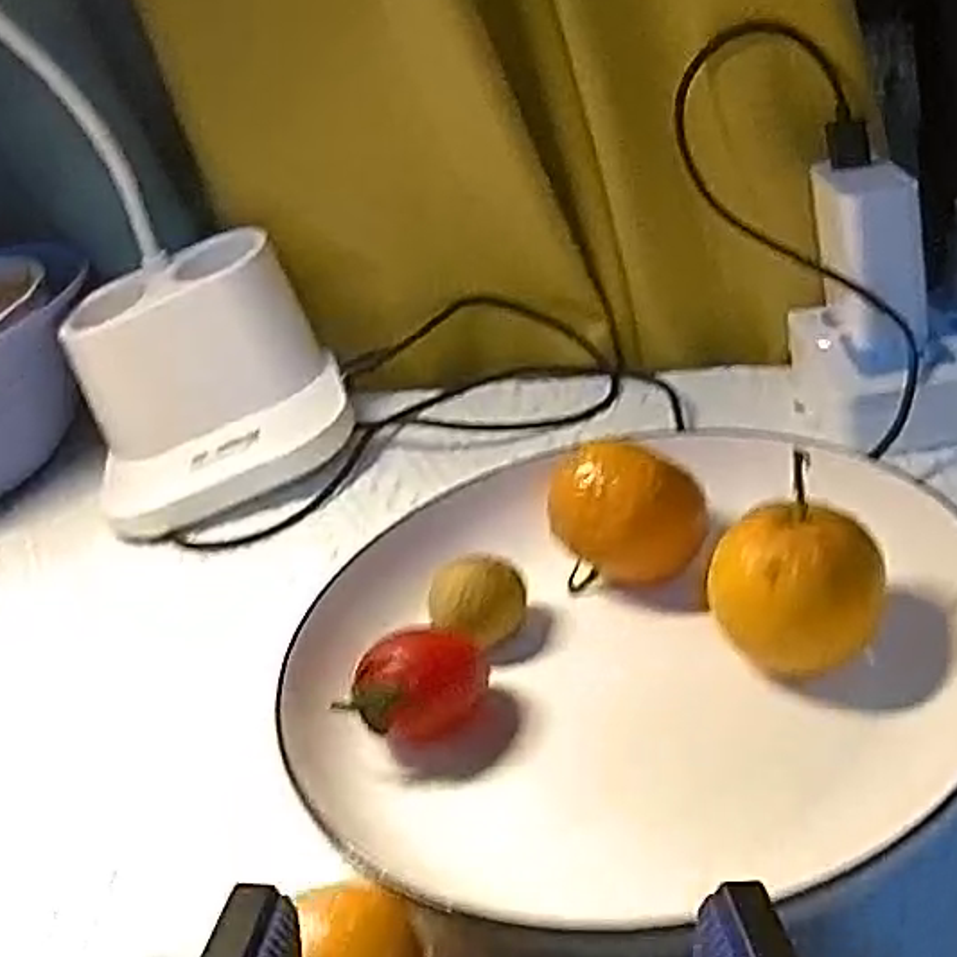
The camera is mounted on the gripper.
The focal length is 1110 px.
From the camera, which is not to the left of the other, the white desk lamp or the small brownish fruit at 478,597?
[A] the small brownish fruit [B] the white desk lamp
=> A
A rope from the camera is just long enough to reach the small brownish fruit at 478,597. Would it reach the white desk lamp too?
[A] no [B] yes
=> A
Tap the small brownish fruit at 478,597 on its side farthest from the white desk lamp. Does it scoot right or left as the camera sees it?
[A] left [B] right
=> A
In a depth image where larger numbers mean farther from the camera, which would have the larger value, the white desk lamp or the red tomato at 419,681?
[A] the red tomato [B] the white desk lamp
=> B
